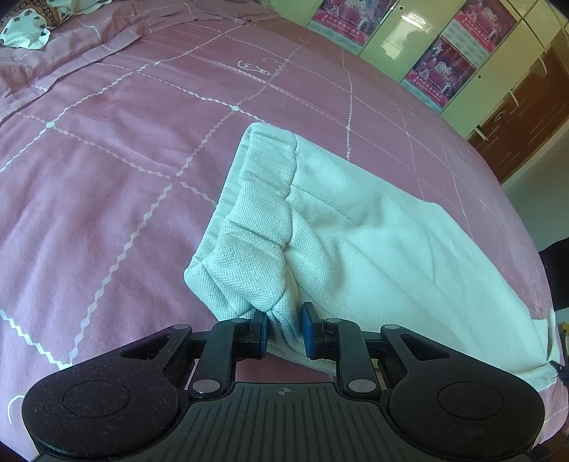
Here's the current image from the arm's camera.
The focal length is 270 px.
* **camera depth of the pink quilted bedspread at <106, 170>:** 16.2 centimetres
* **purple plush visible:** no
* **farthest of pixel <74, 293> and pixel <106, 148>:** pixel <106, 148>
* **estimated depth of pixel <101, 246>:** 13.4 centimetres
